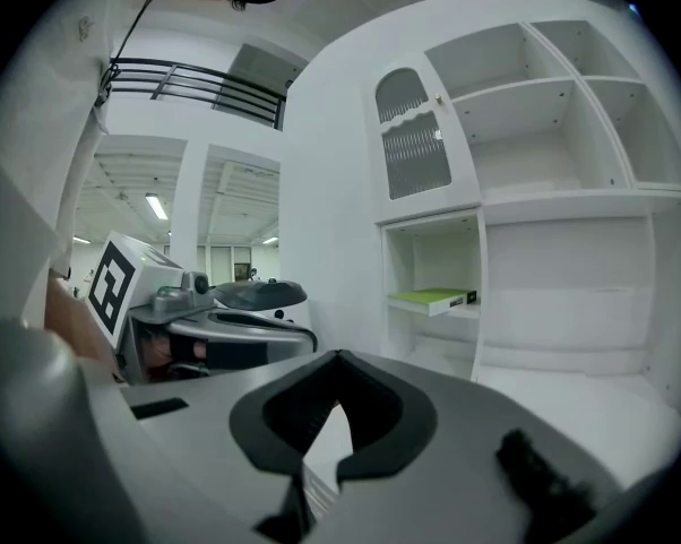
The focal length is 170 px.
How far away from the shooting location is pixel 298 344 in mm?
109

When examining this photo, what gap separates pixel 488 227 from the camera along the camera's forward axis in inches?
18.39

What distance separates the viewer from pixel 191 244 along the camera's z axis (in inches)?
46.07

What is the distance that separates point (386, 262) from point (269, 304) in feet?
1.99

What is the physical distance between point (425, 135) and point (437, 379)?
56.4 centimetres

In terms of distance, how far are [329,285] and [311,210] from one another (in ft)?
1.95

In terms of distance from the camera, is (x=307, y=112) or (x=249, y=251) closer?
(x=307, y=112)

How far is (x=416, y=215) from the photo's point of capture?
1.388ft

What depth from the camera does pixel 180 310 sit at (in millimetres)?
96

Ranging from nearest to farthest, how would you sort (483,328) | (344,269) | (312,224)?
(483,328) < (344,269) < (312,224)

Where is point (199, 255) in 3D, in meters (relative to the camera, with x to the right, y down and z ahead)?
(-4.614, -0.532, 4.613)

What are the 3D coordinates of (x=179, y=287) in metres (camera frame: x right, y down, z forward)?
(-0.140, 0.015, 0.114)

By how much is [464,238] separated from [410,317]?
357 millimetres

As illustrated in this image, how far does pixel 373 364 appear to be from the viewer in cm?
8.7

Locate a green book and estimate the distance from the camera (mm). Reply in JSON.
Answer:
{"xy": [434, 302], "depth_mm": 361}

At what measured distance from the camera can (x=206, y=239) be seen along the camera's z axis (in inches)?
176.13

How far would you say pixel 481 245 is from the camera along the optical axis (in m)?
0.32

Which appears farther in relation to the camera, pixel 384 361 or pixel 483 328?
pixel 483 328
